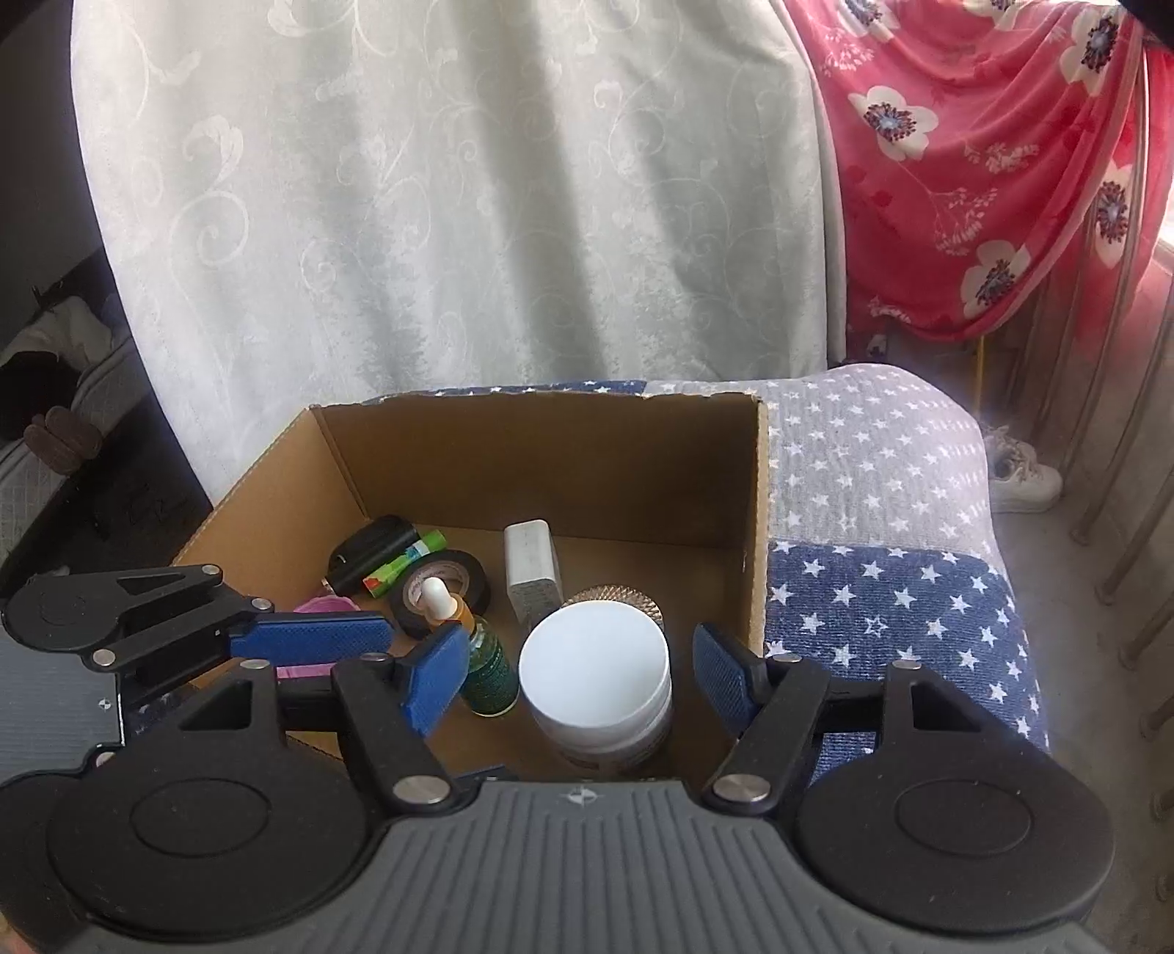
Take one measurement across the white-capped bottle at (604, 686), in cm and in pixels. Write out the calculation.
Physical span ≈ 4.6 cm
Edge pixels: (522, 693), (672, 681)
Span in pixels = √((672 − 522)² + (693 − 681)²) = 150 px
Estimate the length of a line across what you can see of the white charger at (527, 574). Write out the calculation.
Physical span ≈ 3.0 cm
Edge pixels: (506, 579), (558, 569)
Span in pixels = √((558 − 506)² + (579 − 569)²) = 53 px
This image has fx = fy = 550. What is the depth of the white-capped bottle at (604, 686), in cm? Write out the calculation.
Depth = focal length × physical span ÷ span in pixels = 550 × 4.6 ÷ 150 = 16.9 cm
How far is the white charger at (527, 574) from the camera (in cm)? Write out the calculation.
Depth = focal length × physical span ÷ span in pixels = 550 × 3.0 ÷ 53 = 31.1 cm
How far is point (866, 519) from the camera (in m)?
0.340
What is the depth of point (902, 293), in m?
1.058
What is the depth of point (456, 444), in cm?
34.9
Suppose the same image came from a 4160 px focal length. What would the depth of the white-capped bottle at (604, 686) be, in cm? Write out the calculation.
Depth = focal length × physical span ÷ span in pixels = 4160 × 4.6 ÷ 150 = 127.6 cm
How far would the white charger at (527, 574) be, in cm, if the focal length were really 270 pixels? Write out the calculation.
Depth = focal length × physical span ÷ span in pixels = 270 × 3.0 ÷ 53 = 15.3 cm
